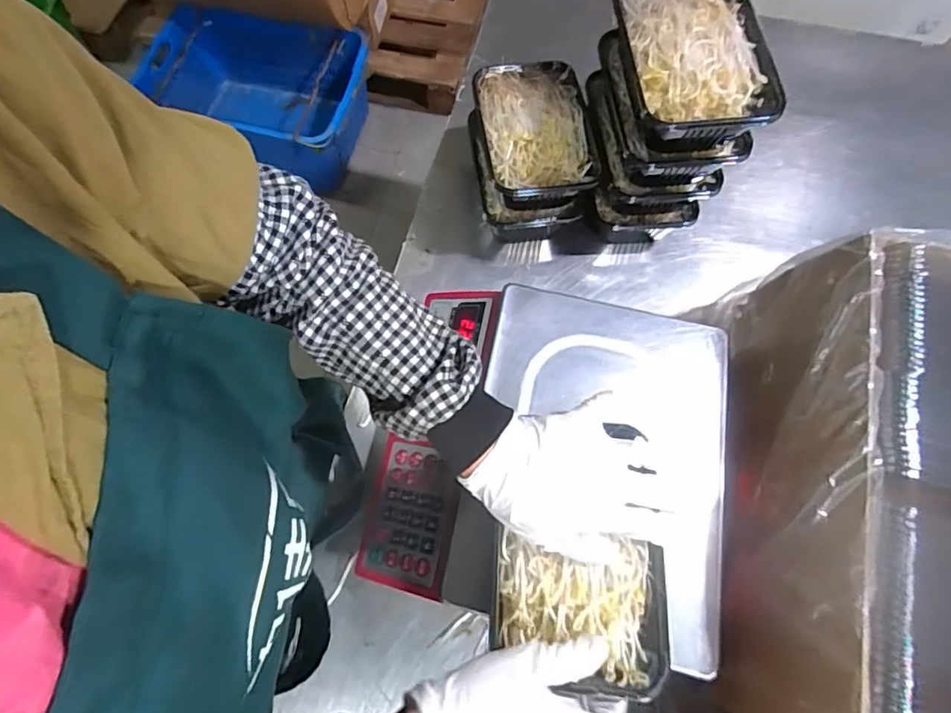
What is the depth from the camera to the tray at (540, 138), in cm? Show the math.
Opposite edges: (533, 63), (533, 208)
Actual size across the line of sight ≈ 16.7 cm
Apparent size = 208 - 63 = 145 px
Focal length ≈ 560 px
Depth = focal length × actual size / apparent size = 560 × 16.7 / 145 = 64.5 cm
